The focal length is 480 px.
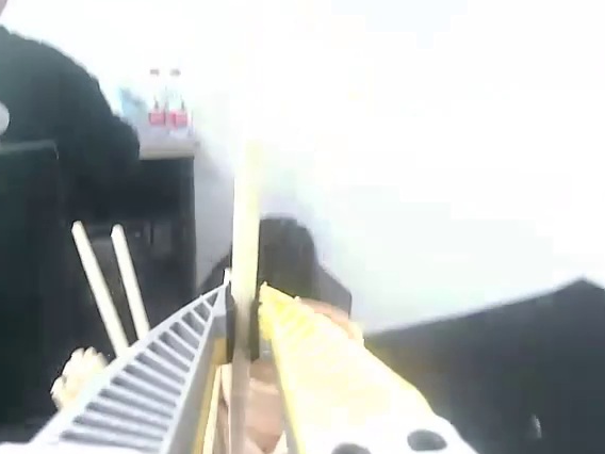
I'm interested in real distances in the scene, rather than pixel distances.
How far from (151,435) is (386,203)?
0.881 m

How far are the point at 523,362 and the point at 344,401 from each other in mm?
542

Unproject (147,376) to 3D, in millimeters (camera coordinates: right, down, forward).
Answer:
(-29, 28, 90)

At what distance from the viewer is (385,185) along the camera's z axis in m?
0.929

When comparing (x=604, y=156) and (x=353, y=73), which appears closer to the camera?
(x=604, y=156)

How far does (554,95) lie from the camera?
645 mm

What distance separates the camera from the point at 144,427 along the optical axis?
7.8 cm

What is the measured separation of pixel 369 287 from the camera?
102.4 cm

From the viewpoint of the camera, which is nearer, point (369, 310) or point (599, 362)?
point (599, 362)

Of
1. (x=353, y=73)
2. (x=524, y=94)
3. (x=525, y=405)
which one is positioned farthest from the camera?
(x=353, y=73)

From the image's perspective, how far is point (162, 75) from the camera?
1382mm

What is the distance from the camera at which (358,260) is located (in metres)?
1.037

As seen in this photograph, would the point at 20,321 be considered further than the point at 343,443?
Yes

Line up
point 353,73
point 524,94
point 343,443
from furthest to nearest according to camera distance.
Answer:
point 353,73, point 524,94, point 343,443

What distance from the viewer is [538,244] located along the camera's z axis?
2.283 feet

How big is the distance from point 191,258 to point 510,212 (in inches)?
40.07

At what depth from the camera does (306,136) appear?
1.115m

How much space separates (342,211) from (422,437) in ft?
3.215

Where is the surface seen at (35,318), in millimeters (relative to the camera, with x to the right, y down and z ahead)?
(-330, 113, 594)

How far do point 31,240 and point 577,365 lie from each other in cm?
63.8

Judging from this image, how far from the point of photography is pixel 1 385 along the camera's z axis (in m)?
0.601

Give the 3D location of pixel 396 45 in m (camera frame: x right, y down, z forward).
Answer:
(0.165, -0.319, 0.850)

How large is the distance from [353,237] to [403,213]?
162 millimetres
